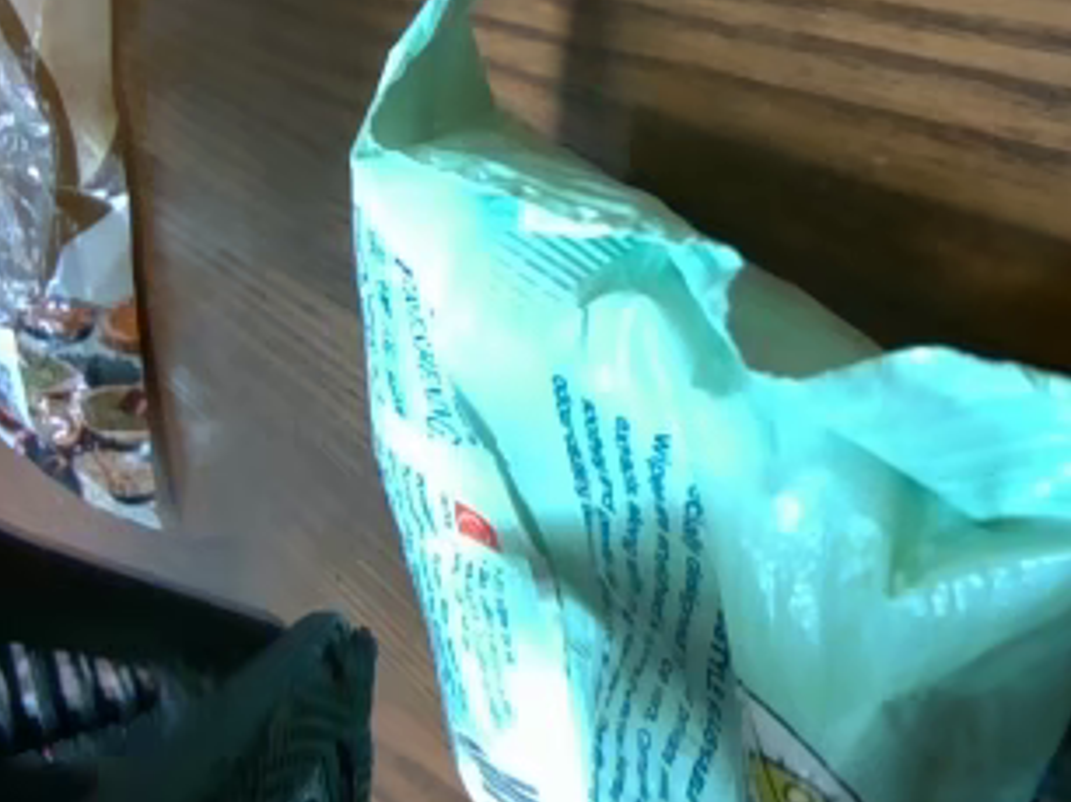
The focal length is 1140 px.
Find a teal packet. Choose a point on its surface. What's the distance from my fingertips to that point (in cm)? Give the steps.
Where the fingertips would meet: at (702, 677), depth: about 9.5 cm
Teal packet: at (789, 544), depth: about 6.9 cm
Ahead = object depth - fingertip depth = 6.9 - 9.5 = -2.6 cm
Right of the fingertips: about 0.5 cm
Down from the fingertips: about -1.8 cm
Straight-line distance = sqrt(ahead^2 + right^2 + down^2) = sqrt((-2.6)^2 + 0.5^2 + (-1.8)^2) = 3.2 cm
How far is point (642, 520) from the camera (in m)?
0.081
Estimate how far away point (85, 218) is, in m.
0.232
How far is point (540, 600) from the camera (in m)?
0.099
